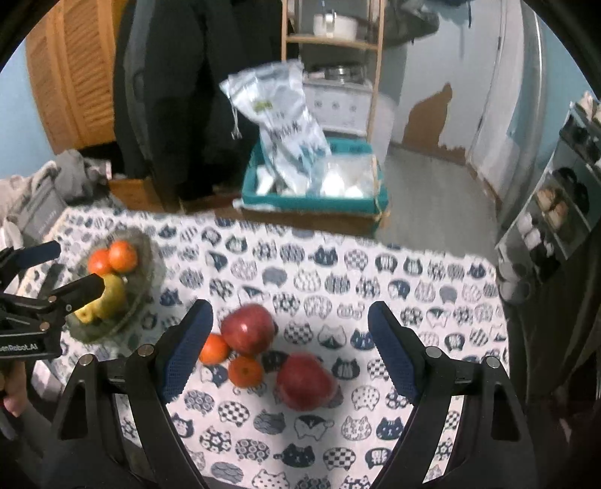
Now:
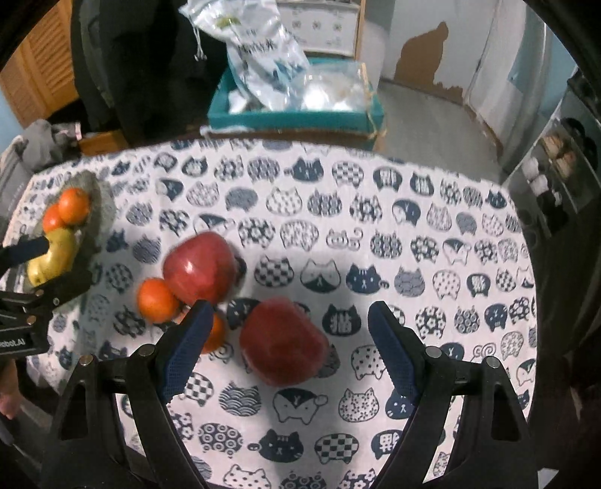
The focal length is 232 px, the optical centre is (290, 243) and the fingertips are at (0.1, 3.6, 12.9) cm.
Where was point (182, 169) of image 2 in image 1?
[226, 245]
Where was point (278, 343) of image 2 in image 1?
[300, 381]
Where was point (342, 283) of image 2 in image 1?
[347, 342]
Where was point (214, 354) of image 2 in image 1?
[251, 389]
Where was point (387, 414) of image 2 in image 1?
[377, 436]
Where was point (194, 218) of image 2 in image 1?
[237, 288]
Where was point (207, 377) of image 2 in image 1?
[245, 405]
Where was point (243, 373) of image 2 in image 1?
[273, 403]
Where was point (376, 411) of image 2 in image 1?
[369, 433]
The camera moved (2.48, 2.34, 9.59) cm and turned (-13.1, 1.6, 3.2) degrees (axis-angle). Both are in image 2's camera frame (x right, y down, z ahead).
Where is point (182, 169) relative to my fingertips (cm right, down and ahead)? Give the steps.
Match in image 1: (226, 245)
Lens distortion: too large to triangulate
Estimated depth ≈ 28.5 cm
Right of the camera ≈ -14.9 cm
Down from the camera ≈ -10.3 cm
Offset = (right, down, depth) - fingertips = (-14.9, -10.3, 28.5) - (0.1, 3.6, 12.9) = (-15.0, -13.9, 15.6) cm
Is that point where the fingertips would close? no
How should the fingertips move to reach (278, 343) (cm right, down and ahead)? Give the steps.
Match in image 1: (300, 381)
Lens distortion: too large to triangulate
Estimated depth ≈ 15.2 cm
Right of the camera ≈ -0.8 cm
Down from the camera ≈ 7.0 cm
Offset = (right, down, depth) - fingertips = (-0.8, 7.0, 15.2) - (0.1, 3.6, 12.9) = (-0.9, 3.4, 2.3) cm
Is that point where the fingertips would close? no
